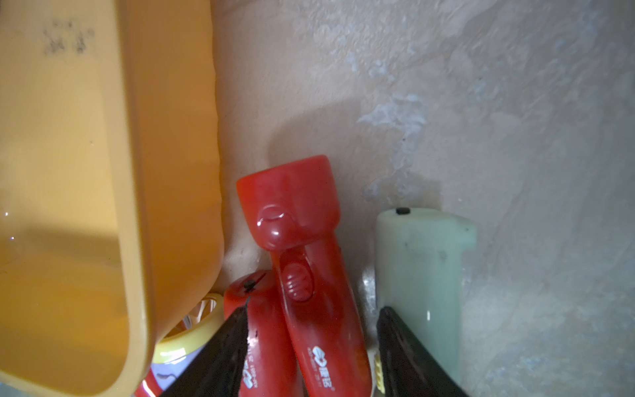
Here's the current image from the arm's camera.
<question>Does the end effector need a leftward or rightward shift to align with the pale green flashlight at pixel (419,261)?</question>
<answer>right</answer>
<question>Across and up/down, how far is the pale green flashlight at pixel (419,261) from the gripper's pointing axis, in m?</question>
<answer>0.041 meters to the right, 0.027 meters up</answer>
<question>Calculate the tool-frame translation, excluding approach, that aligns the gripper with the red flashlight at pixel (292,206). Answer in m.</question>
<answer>0.010 meters to the left, 0.044 meters up</answer>
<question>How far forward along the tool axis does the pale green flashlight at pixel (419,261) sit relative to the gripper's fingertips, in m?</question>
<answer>0.006 meters</answer>
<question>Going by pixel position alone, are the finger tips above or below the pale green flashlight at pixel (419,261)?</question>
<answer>below</answer>
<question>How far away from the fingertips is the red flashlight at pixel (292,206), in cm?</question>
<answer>4.8 centimeters</answer>
